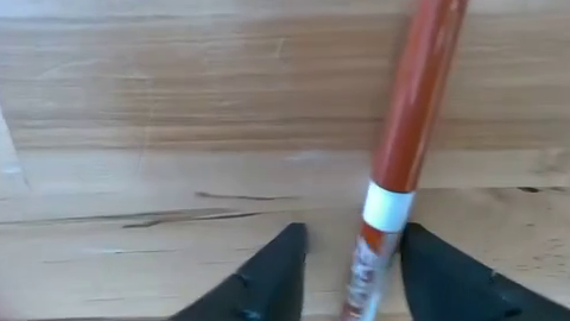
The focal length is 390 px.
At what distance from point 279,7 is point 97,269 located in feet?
0.27

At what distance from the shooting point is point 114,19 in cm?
8.2

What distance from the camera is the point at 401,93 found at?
3.14 inches

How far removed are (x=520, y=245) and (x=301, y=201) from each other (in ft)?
0.20

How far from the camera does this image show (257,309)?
0.199ft

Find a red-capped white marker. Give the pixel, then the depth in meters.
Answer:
(390, 184), 0.086 meters

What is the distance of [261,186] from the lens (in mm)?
95

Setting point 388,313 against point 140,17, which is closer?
point 140,17

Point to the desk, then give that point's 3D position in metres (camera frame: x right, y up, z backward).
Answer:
[112, 101], at (-0.038, 0.013, -0.089)

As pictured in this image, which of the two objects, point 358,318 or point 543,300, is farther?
point 358,318

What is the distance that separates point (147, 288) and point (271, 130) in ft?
0.19

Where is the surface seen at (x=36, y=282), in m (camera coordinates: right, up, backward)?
(-0.068, -0.034, -0.110)

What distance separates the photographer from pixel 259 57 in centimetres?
8.3

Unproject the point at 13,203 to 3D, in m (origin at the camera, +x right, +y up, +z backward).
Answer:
(-0.067, -0.011, -0.100)

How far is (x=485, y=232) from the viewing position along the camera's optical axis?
0.10m

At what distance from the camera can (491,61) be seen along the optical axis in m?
0.08

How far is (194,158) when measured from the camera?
9.4 cm

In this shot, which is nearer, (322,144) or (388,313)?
(322,144)
